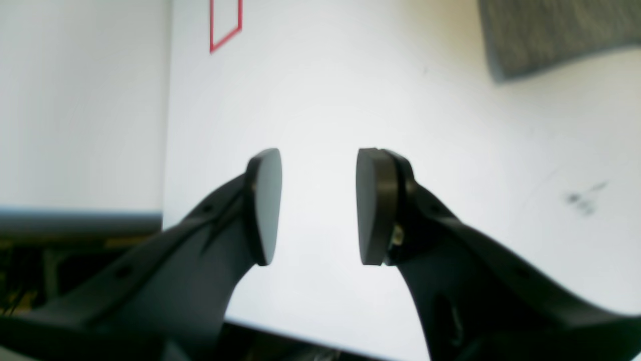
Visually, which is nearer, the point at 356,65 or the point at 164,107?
the point at 356,65

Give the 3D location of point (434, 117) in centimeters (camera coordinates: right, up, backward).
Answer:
(7.7, 4.7, -19.1)

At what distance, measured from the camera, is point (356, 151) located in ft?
0.775

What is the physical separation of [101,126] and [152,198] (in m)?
0.138

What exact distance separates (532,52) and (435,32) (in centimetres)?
6.6

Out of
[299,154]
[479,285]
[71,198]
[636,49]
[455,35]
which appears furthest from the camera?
[71,198]

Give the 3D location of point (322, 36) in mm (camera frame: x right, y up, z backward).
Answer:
(-3, 150, -278)

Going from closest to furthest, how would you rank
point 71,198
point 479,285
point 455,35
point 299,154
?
point 479,285
point 455,35
point 299,154
point 71,198

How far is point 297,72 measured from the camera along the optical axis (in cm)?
30.2

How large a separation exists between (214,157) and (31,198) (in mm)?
258

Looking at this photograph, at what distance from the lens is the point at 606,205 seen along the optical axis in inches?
5.10

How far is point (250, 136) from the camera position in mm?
354

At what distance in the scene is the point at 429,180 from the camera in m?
0.190

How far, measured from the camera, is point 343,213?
0.240 metres

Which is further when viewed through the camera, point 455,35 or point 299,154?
point 299,154

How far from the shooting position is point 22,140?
1.219 ft

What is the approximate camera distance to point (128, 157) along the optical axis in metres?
0.458

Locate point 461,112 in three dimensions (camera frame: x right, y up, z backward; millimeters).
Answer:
(90, 47, -179)

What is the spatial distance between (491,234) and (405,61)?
0.139 metres

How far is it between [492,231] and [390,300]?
0.285 ft

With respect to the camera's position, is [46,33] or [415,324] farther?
[46,33]

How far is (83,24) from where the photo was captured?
42.5cm

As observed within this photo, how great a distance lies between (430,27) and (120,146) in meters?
0.493
